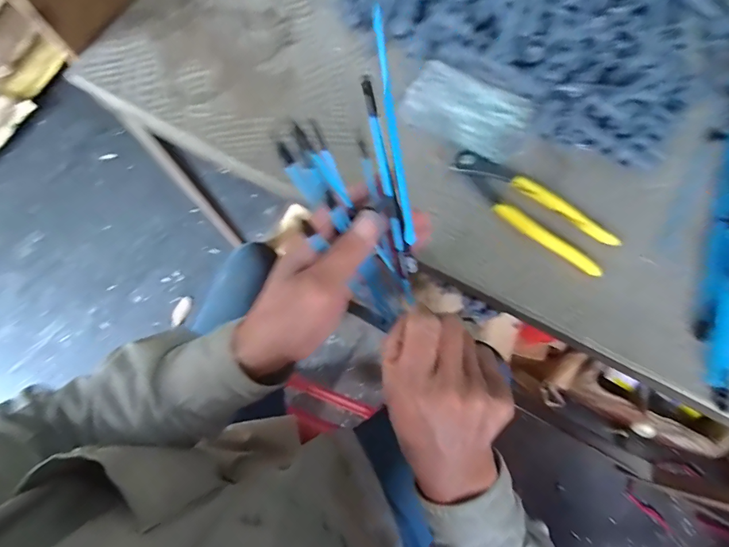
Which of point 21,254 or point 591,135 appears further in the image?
point 21,254

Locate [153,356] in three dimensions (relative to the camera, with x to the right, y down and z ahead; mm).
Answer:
(-153, 60, 290)

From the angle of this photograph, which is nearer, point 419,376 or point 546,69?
point 419,376

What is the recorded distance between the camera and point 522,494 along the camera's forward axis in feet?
3.349

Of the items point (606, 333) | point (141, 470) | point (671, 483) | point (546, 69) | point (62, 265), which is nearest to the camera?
point (141, 470)

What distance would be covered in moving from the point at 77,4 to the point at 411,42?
0.336 metres

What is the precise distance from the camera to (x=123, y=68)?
0.411 meters

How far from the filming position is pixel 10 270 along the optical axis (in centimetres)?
108.8

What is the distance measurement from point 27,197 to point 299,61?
1.157m

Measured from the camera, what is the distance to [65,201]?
3.803 feet

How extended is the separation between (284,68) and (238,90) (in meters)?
0.054

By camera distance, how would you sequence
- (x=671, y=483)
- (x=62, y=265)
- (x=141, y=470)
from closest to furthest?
1. (x=141, y=470)
2. (x=671, y=483)
3. (x=62, y=265)

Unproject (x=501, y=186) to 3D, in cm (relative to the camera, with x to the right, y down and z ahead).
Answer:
(12.9, -8.1, 37.3)

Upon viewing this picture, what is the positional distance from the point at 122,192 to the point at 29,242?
0.282m

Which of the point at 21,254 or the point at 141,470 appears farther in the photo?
the point at 21,254

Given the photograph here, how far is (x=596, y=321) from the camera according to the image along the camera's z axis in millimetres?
363

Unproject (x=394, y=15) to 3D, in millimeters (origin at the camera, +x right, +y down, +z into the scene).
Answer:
(32, -268, 415)

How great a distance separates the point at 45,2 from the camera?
0.367 metres

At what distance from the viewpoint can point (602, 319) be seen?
0.364 m

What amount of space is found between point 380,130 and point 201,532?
0.245 metres

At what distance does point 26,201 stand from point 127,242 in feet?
1.023

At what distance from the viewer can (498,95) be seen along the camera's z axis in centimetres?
41.6

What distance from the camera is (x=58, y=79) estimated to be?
1234 mm
